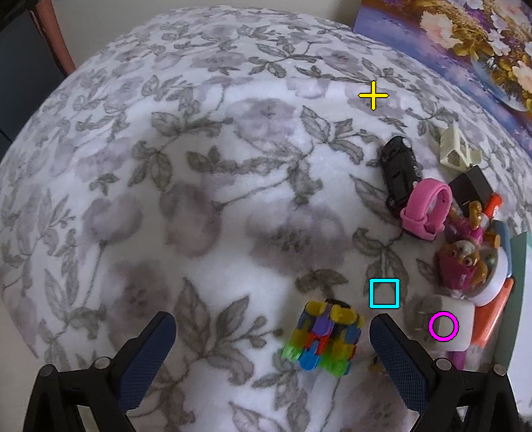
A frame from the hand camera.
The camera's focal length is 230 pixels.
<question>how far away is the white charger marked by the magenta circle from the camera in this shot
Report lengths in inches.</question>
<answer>The white charger marked by the magenta circle sits about 4.4 inches away.</answer>
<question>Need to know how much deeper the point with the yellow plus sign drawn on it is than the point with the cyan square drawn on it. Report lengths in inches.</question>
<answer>My estimate is 3.0 inches.</answer>
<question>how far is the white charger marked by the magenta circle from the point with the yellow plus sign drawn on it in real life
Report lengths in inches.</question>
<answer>Looks like 9.5 inches.</answer>
